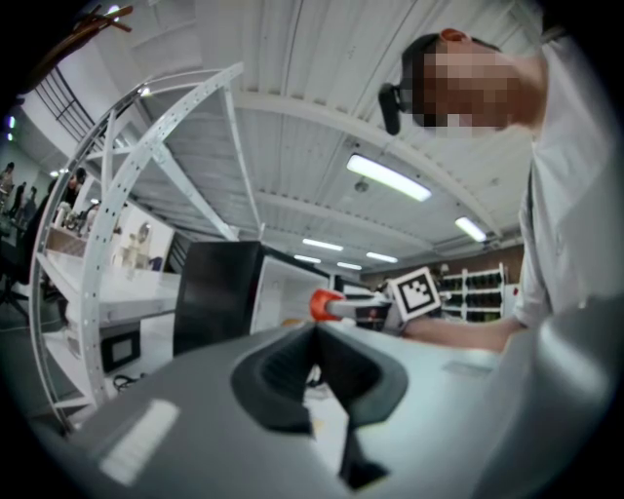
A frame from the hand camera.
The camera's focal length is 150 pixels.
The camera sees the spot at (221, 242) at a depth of 12.0 inches.
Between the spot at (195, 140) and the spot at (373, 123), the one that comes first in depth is the spot at (195, 140).
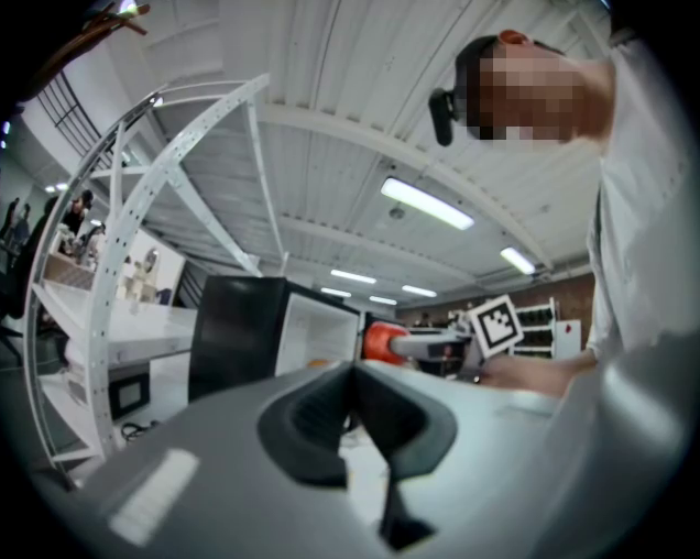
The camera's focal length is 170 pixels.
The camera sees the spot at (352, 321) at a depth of 23.7 inches.
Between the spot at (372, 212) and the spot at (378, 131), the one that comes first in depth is the spot at (378, 131).
